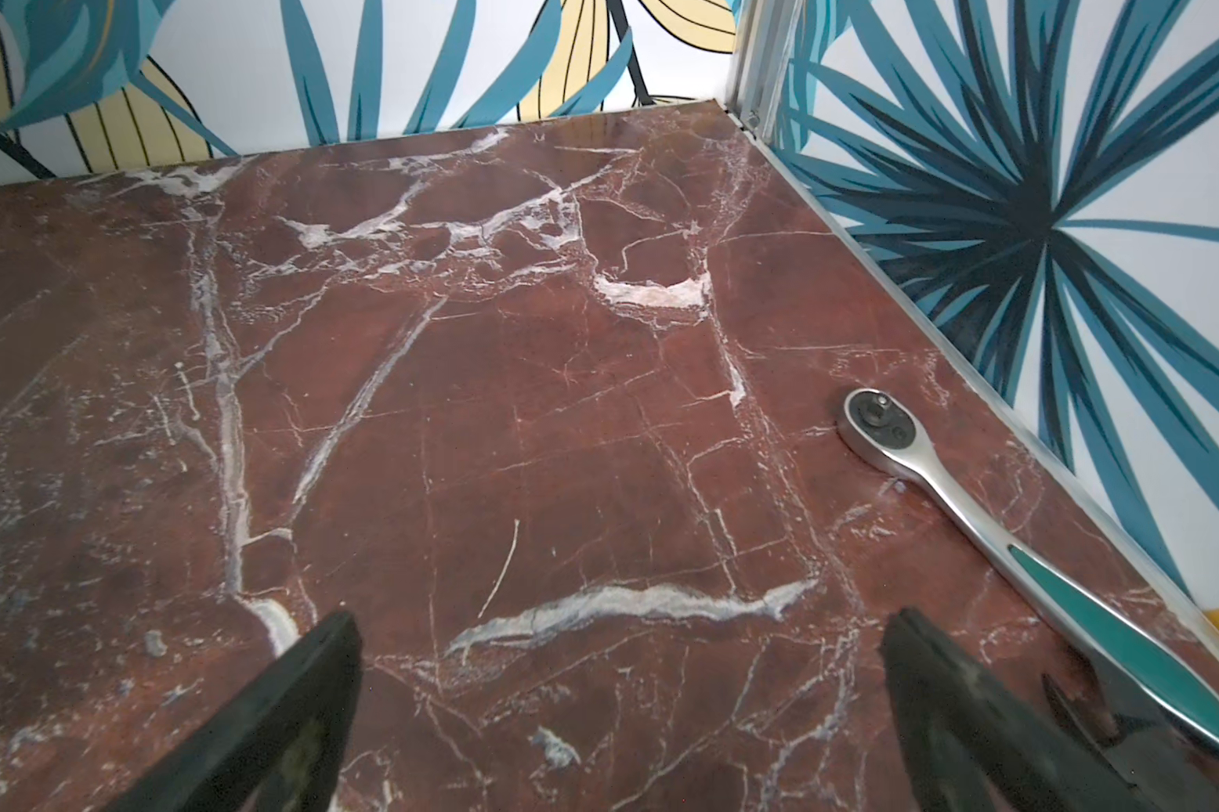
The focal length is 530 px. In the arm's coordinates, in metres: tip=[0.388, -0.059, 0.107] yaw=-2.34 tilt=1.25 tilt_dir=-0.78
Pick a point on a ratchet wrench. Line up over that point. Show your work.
Ratchet wrench: at (1018, 548)
Going straight down, the gripper lands at: (609, 746)
Gap right in the picture ≈ 0.152 m
Gap up in the picture ≈ 0.058 m
Picture right, in the arm's axes = (cos(yaw), sin(yaw)) = (cos(-2.34), sin(-2.34)) = (-0.696, -0.718)
Picture up, in the arm's axes = (-sin(yaw), cos(yaw)) = (0.718, -0.696)
Move = gap right * picture right + gap up * picture up = 0.152 * (-0.696, -0.718) + 0.058 * (0.718, -0.696) = (-0.064, -0.150) m
New position = tip + move = (0.388, -0.059) + (-0.064, -0.150) = (0.324, -0.209) m
Distance to move = sqrt((-0.064)^2 + (-0.150)^2) = 0.163 m
Already lined up (within 0.02 m)? 0.163 >= 0.02, so no
